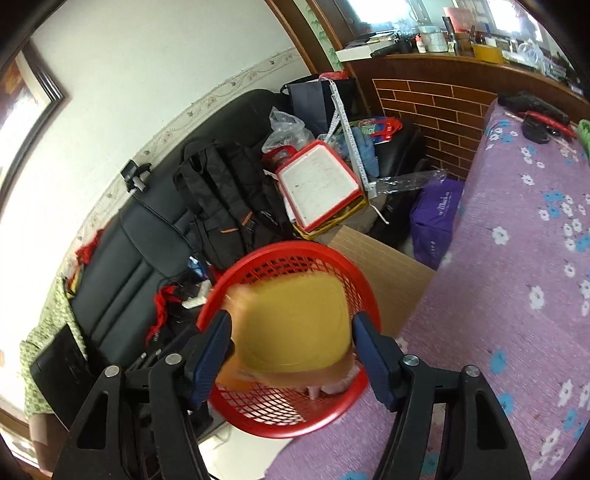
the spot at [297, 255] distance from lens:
25 cm
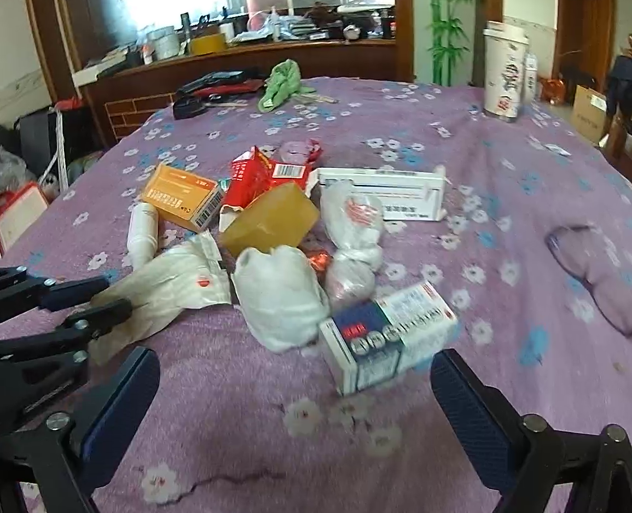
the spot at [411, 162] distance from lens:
40 cm
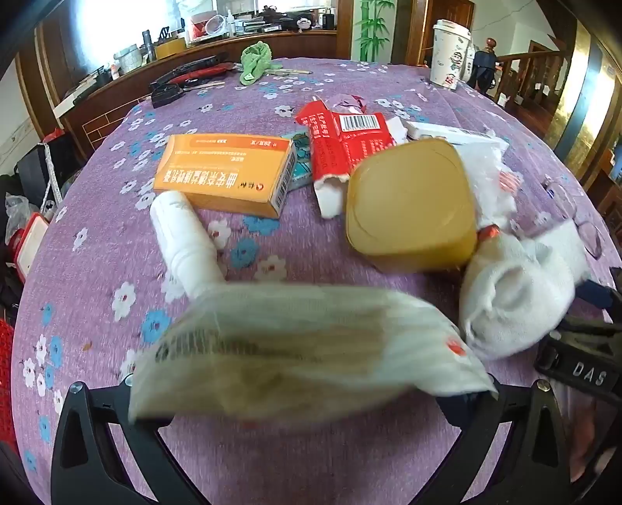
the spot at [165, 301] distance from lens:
12 cm
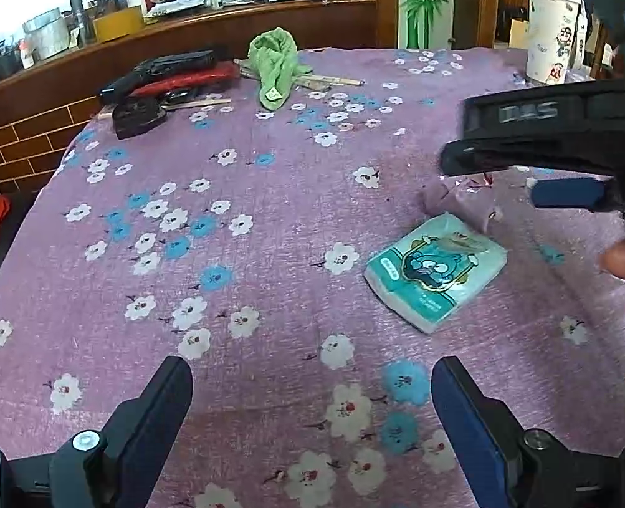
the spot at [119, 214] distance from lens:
30 cm
